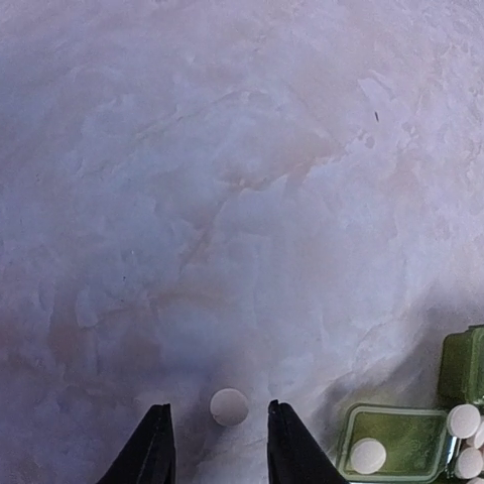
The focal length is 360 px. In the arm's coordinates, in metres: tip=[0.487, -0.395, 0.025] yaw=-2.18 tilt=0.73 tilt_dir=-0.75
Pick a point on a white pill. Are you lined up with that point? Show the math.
White pill: pixel (464, 418)
Spot straight below the gripper: (215, 409)
Error right in the picture ≈ 0.081 m
Error up in the picture ≈ -0.012 m
Picture right, in the arm's axes = (cos(yaw), sin(yaw)) = (cos(-2.18), sin(-2.18)) = (-0.572, -0.820)
Picture up, in the arm's axes = (-sin(yaw), cos(yaw)) = (0.820, -0.572)
Move = error right * picture right + error up * picture up = 0.081 * (-0.572, -0.820) + (-0.012) * (0.820, -0.572) = (-0.056, -0.060) m
New position = tip + move = (0.487, -0.395) + (-0.056, -0.060) = (0.431, -0.455) m
Distance to move = sqrt((-0.056)^2 + (-0.060)^2) = 0.082 m
Lined up (within 0.02 m)? 0.082 >= 0.02, so no
